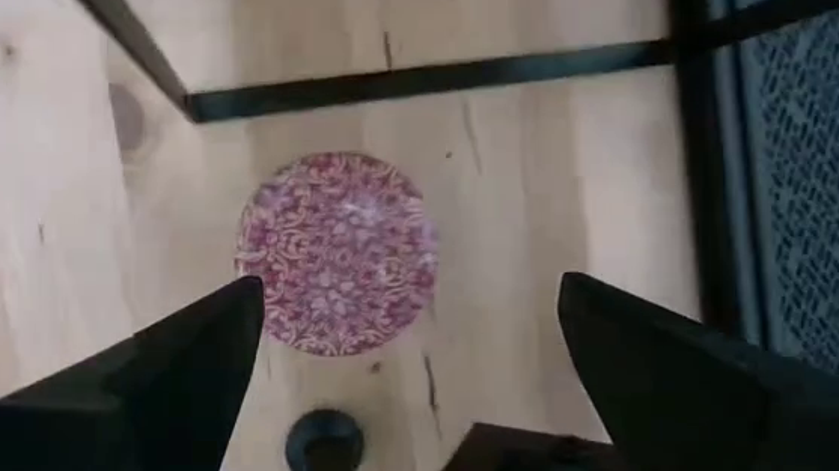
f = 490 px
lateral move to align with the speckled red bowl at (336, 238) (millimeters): 19 left
